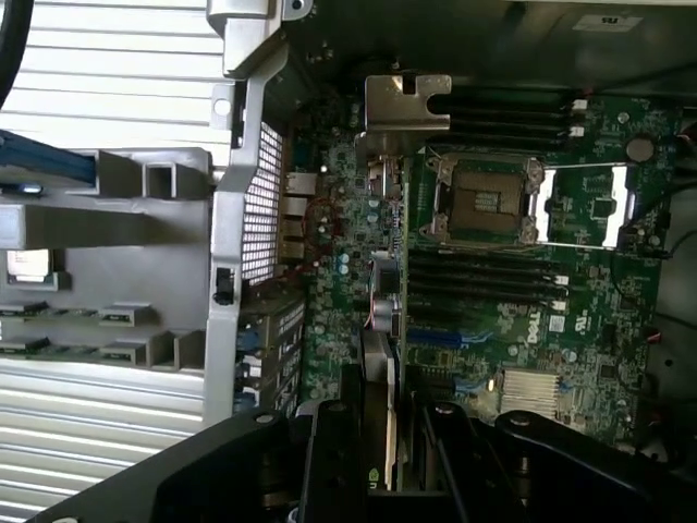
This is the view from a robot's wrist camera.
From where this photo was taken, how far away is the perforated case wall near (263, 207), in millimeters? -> 293 mm
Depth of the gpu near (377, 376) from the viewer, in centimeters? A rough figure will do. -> 14 cm
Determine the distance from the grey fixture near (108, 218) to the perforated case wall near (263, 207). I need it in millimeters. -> 153 mm
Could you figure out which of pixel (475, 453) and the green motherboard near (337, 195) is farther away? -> The green motherboard near (337, 195)
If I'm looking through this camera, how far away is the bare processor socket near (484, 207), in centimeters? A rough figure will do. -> 35 cm
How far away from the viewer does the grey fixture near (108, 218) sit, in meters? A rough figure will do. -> 0.35 m
